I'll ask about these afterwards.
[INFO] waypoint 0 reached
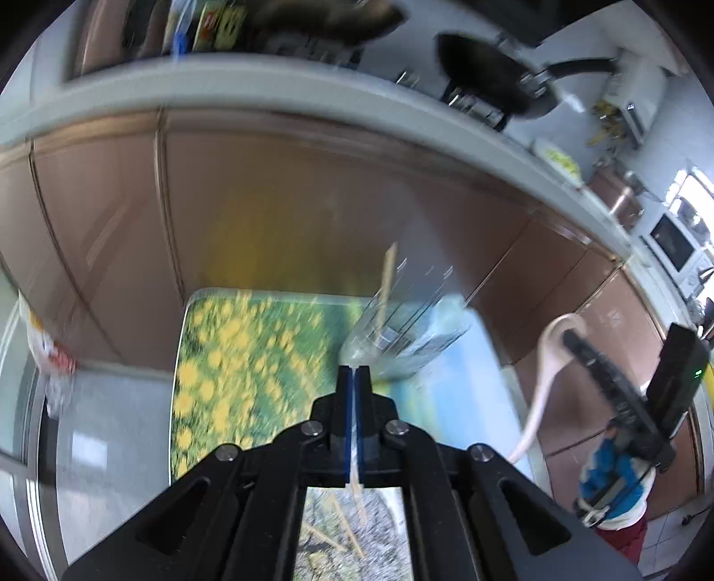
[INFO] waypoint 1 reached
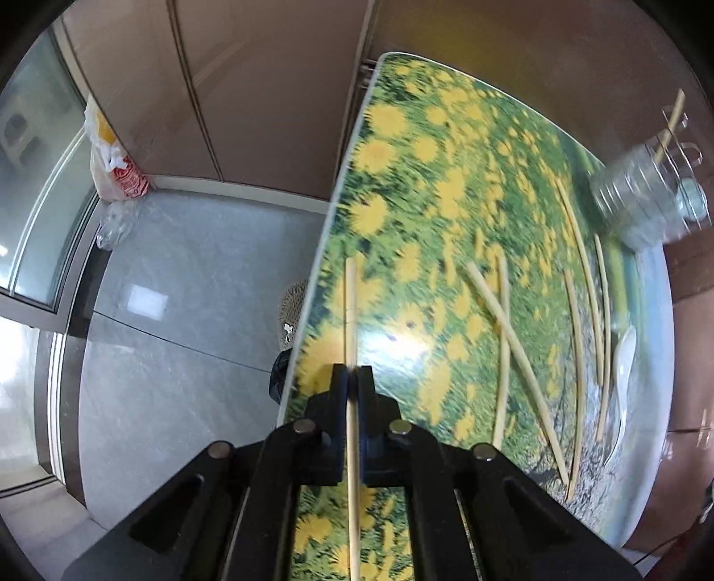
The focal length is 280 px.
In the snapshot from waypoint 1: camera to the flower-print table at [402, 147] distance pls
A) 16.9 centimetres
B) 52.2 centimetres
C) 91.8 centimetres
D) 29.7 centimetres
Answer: A) 16.9 centimetres
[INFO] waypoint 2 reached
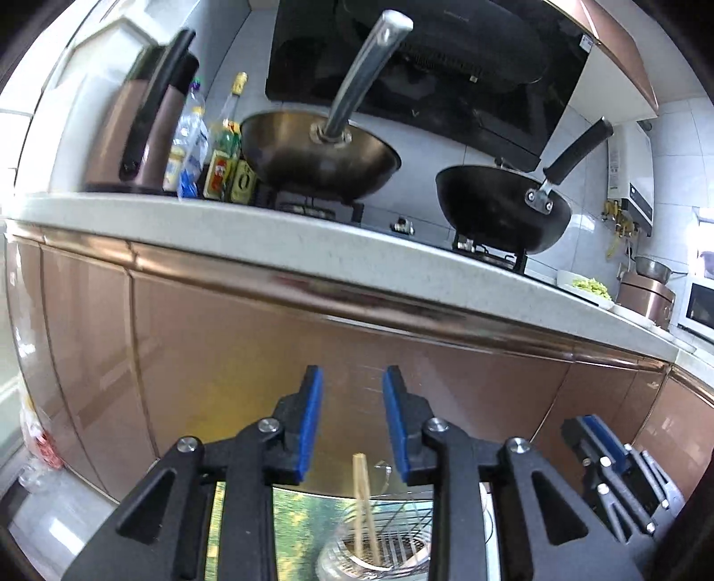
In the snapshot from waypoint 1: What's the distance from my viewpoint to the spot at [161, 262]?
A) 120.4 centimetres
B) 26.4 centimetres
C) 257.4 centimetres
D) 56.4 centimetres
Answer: D) 56.4 centimetres
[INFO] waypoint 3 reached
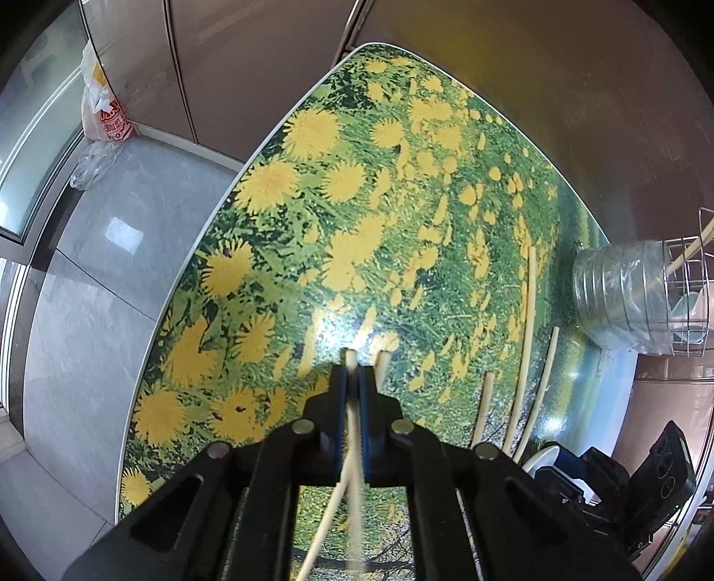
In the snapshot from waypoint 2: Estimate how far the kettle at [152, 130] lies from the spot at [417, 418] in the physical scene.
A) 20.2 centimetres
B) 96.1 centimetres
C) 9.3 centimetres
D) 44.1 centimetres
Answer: D) 44.1 centimetres
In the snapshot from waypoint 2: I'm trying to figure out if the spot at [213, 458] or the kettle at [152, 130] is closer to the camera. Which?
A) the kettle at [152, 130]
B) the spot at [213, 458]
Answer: B) the spot at [213, 458]
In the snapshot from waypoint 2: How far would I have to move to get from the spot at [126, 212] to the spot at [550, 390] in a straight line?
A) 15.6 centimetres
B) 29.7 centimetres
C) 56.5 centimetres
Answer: C) 56.5 centimetres
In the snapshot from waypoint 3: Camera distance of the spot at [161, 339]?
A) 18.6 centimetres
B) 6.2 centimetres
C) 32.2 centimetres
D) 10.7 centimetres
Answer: D) 10.7 centimetres
